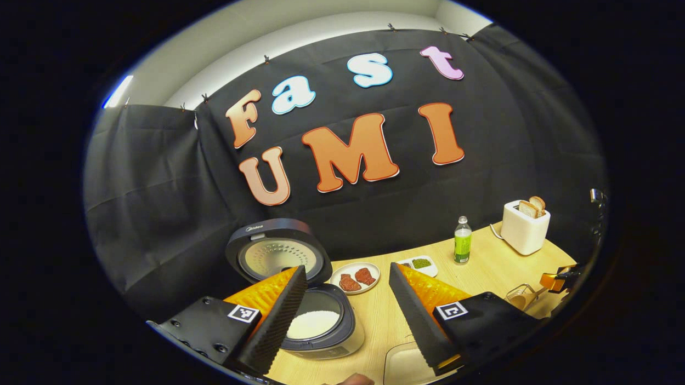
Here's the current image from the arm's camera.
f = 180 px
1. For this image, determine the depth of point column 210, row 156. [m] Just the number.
0.907
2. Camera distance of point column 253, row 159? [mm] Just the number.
862
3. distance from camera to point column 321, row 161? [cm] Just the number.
76.2
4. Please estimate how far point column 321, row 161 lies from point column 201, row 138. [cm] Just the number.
93.6
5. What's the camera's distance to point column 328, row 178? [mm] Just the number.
777
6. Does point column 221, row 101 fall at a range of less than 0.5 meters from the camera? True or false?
False
